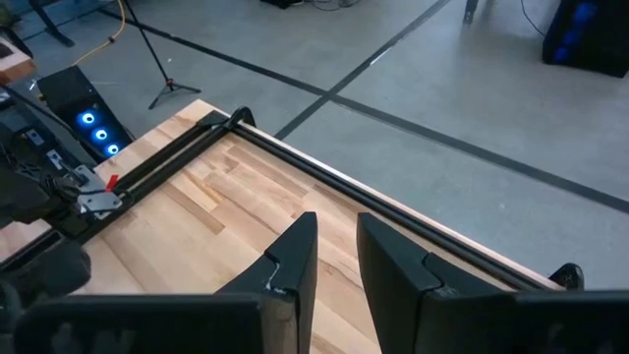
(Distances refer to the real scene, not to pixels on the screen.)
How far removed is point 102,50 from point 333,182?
3729 mm

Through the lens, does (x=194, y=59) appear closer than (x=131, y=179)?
No

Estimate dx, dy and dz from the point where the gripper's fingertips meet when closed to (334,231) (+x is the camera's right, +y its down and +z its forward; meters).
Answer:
(0.028, 0.082, 0.457)

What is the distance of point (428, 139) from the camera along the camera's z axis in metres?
1.917

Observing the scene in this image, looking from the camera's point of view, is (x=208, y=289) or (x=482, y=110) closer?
(x=208, y=289)

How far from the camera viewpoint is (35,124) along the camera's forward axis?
167.8cm

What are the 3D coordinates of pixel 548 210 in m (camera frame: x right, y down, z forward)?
(1.129, 0.174, 1.514)

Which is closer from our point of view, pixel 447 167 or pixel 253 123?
pixel 253 123

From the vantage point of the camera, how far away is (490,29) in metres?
2.650

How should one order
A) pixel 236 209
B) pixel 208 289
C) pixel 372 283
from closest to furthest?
pixel 372 283
pixel 208 289
pixel 236 209

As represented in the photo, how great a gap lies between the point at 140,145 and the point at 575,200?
1870mm

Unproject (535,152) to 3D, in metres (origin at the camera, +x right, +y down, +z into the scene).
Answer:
(1.230, -0.119, 1.755)

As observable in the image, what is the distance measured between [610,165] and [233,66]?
8.725ft

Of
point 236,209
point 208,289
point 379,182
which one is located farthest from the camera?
point 379,182

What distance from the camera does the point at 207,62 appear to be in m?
2.866

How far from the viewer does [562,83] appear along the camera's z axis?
6.918 ft

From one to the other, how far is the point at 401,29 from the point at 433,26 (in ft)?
0.929

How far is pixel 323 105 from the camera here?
2.249 meters

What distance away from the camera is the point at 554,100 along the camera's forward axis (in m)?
2.006

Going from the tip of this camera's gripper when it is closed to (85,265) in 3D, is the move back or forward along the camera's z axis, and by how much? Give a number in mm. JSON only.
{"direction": "forward", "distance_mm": 260}

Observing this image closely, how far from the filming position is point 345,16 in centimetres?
313.5

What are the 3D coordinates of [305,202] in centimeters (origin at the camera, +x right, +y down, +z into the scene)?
(-1.5, 5.3, 61.5)

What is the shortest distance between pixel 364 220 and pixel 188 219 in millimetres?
588

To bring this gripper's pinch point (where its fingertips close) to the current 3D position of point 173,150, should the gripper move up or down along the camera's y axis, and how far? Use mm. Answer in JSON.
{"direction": "up", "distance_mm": 73}

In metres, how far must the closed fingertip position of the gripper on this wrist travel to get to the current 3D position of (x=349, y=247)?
0.449

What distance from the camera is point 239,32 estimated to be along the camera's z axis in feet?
10.408

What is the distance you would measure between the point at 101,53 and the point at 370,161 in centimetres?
311.8
